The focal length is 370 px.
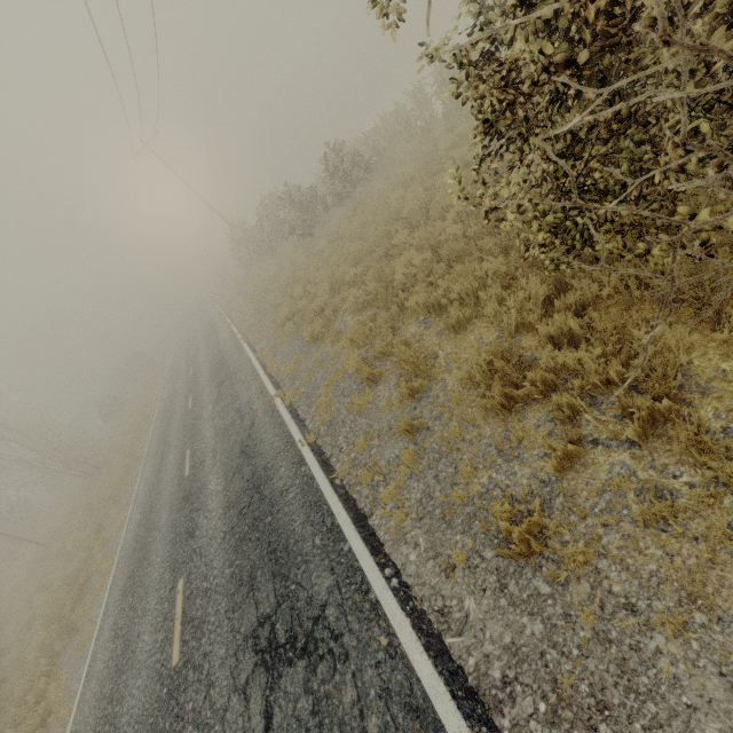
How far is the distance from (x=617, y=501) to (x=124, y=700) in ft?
27.6

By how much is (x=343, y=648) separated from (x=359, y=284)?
348 inches

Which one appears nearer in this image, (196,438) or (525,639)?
(525,639)

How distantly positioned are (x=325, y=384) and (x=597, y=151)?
667 centimetres

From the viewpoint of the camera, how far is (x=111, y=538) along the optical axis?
1379 centimetres

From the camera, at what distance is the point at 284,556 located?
5.62 m

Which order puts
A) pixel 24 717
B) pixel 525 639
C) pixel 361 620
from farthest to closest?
pixel 24 717 → pixel 361 620 → pixel 525 639

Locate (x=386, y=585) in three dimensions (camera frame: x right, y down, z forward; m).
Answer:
(0.23, 2.49, 4.16)

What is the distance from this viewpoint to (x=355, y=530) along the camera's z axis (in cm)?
500

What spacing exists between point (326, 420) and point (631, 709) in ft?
19.0

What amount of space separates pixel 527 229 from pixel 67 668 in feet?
47.6

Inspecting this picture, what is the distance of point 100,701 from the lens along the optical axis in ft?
22.7

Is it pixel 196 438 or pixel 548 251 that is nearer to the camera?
pixel 548 251

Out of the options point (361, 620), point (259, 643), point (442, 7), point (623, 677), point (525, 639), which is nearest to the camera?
point (623, 677)

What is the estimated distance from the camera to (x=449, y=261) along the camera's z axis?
312 inches

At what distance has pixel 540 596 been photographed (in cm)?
320

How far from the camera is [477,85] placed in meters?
2.46

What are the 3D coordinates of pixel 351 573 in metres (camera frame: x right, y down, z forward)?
(-0.19, 2.59, 4.59)

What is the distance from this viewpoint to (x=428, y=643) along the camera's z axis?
3.50m

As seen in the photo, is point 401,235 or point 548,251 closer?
point 548,251
